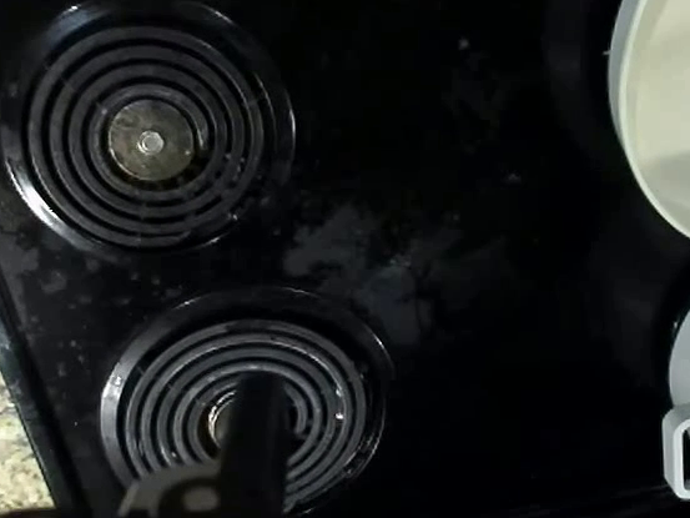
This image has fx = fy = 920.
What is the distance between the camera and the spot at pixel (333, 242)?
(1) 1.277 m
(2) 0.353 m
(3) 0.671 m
(3) 0.671 m
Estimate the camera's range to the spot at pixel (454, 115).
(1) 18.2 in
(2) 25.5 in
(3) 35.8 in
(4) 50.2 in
(2) 25.5 in
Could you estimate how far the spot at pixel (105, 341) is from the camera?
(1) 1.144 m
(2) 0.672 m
(2) 0.672 m
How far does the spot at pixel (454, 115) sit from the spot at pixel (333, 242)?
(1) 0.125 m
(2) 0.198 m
(1) 0.125 m
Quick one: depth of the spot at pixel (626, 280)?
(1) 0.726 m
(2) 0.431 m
(1) 0.726 m
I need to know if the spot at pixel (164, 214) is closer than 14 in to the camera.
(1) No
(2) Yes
(1) No
